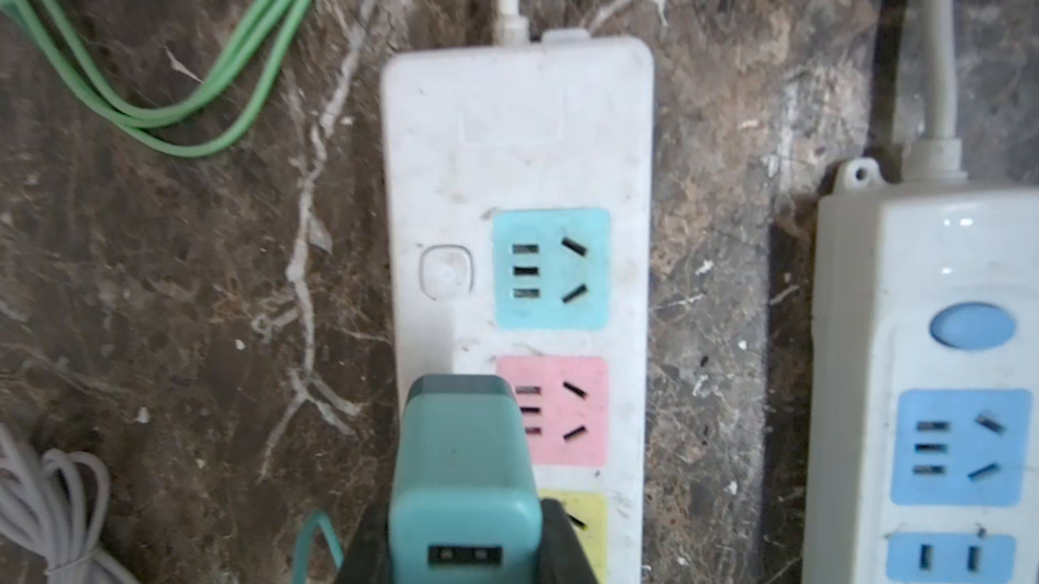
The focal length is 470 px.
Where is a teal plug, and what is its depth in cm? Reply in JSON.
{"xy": [465, 512], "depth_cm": 7.5}
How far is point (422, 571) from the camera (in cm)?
7.7
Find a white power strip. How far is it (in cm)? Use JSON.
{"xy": [517, 130], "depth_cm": 13.4}
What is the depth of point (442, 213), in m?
0.141
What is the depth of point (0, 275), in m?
0.200
